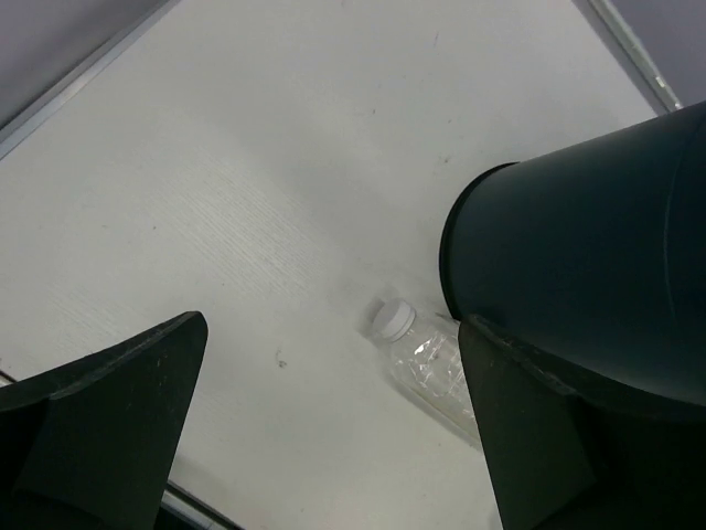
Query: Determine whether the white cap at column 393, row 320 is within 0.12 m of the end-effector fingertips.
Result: No.
